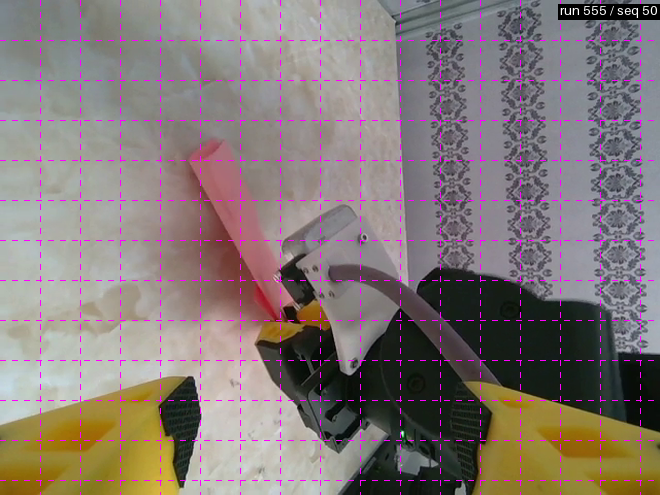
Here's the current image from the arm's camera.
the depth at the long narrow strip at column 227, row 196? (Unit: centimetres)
About 32.4 cm
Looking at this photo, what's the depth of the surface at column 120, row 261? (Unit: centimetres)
About 25.3 cm
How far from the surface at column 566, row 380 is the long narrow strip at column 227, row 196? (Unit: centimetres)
About 27.0 cm
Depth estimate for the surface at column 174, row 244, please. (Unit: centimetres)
About 29.1 cm
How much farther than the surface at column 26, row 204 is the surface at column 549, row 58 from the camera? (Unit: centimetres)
About 49.3 cm
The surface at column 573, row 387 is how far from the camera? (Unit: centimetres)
About 10.8 cm
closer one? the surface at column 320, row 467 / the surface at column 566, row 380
The surface at column 566, row 380
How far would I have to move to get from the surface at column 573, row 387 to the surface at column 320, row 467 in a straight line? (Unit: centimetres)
About 41.5 cm
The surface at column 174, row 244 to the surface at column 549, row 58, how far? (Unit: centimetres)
About 72.7 cm
